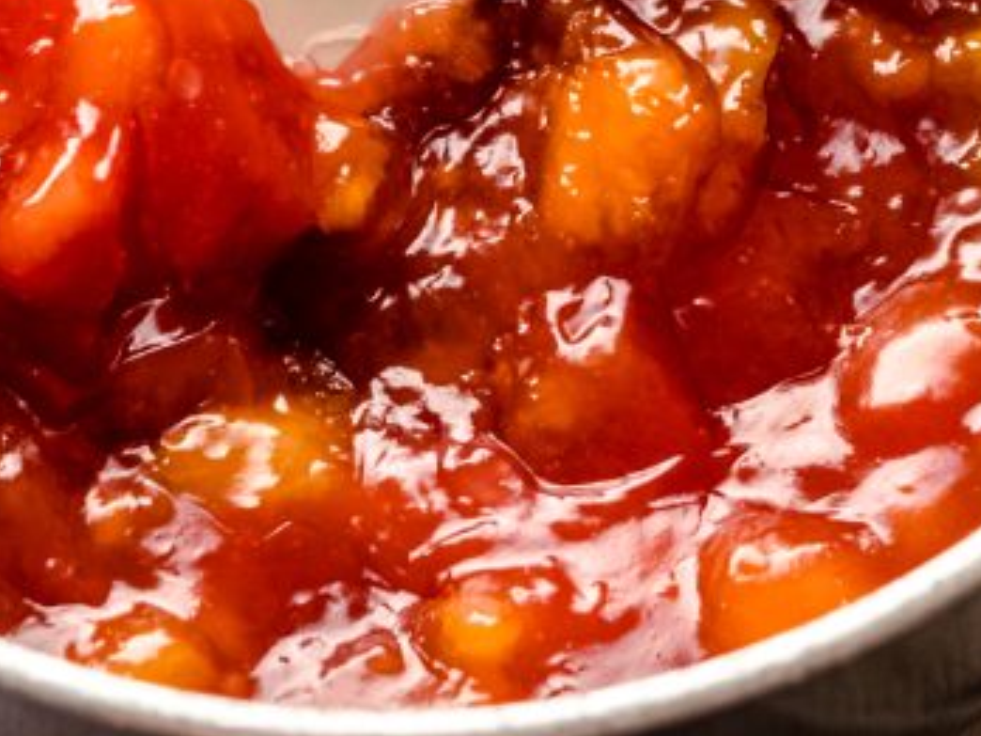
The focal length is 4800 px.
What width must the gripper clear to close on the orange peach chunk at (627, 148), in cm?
Approximately 2.0 cm.

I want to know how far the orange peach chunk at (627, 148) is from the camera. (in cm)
Approximately 45.2 cm.

